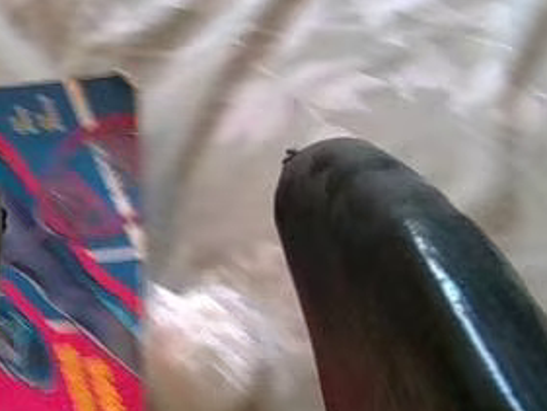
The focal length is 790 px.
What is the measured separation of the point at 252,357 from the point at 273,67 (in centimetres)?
14.3

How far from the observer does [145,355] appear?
263 millimetres

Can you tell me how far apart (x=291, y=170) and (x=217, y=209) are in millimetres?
216

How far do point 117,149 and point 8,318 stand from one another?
0.256 feet

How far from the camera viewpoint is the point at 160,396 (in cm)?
25.9

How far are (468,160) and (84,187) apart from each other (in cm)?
15.9

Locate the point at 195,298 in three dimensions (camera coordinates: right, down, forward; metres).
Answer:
(-0.028, 0.033, 0.278)

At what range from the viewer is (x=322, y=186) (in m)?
0.089

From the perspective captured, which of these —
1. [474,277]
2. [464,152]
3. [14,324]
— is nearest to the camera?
[474,277]

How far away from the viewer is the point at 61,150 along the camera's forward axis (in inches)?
11.74

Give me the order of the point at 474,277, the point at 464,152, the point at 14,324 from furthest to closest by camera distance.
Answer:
the point at 464,152, the point at 14,324, the point at 474,277

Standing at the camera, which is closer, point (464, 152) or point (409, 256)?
point (409, 256)

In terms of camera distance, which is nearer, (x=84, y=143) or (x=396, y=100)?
(x=84, y=143)

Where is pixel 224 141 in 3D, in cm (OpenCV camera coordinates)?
(-2.1, -2.7, 33.4)

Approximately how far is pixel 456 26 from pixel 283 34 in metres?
0.080

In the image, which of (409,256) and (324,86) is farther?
(324,86)

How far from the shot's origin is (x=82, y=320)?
0.267 metres

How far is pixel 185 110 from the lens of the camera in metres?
0.339

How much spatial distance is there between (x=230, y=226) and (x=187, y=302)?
0.151 ft

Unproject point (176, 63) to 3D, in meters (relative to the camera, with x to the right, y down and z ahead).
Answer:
(-0.044, -0.063, 0.352)

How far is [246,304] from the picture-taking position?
28.6 cm

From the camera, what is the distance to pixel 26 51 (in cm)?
34.8

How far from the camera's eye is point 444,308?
0.215ft
